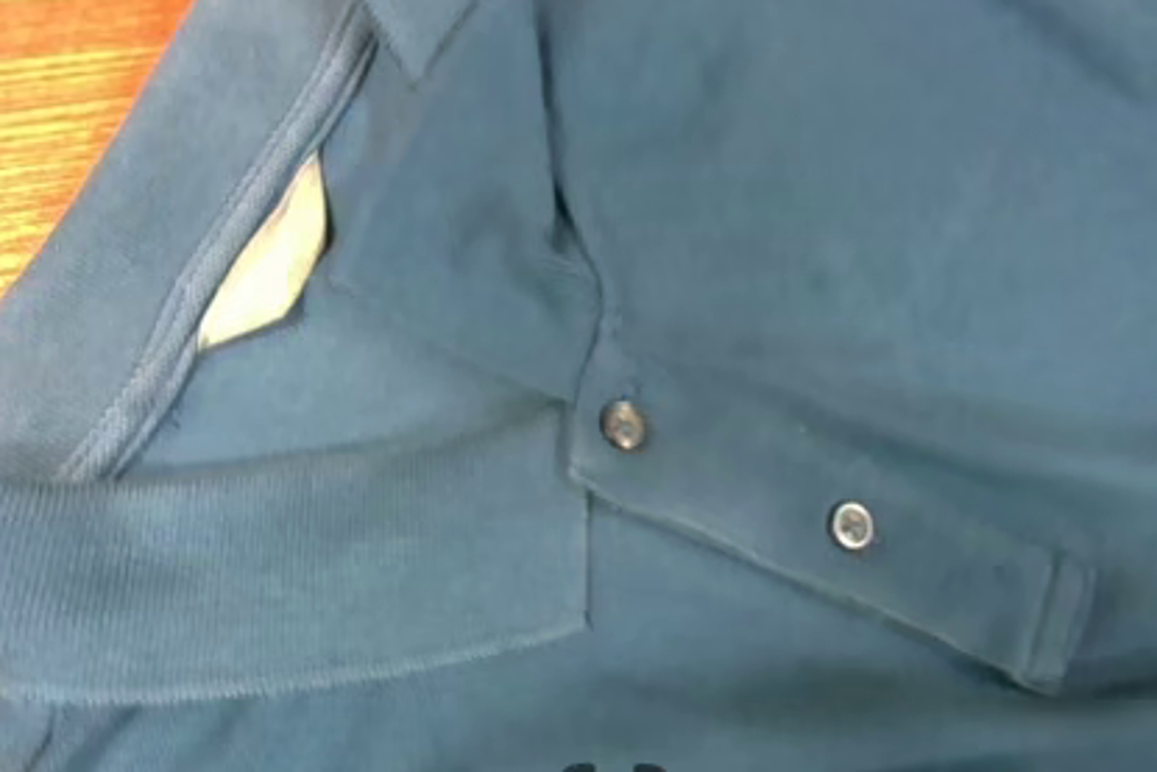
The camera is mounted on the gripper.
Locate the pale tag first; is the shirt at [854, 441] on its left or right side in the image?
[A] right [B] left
[A] right

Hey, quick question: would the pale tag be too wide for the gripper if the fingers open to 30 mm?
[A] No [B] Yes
[A] No

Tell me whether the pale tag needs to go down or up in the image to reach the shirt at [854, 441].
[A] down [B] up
[A] down

